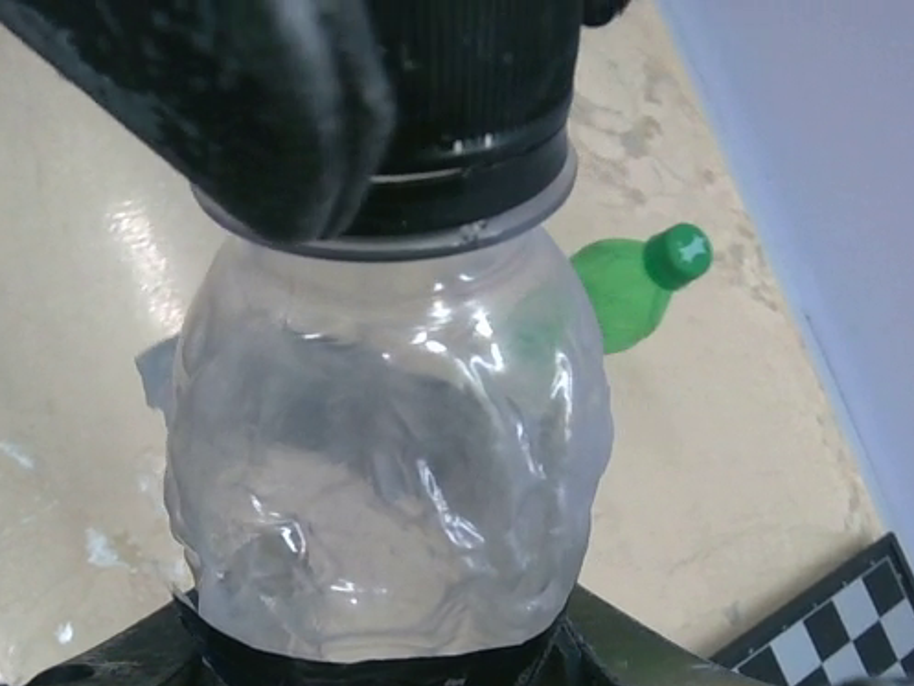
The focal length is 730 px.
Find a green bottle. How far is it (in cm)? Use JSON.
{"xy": [633, 276], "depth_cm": 38.8}
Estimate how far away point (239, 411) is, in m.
0.074
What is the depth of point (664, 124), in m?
0.591
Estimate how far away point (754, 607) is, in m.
0.540
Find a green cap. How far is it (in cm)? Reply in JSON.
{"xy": [677, 256], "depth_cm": 36.6}
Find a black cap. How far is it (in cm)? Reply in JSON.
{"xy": [482, 68], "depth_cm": 5.0}
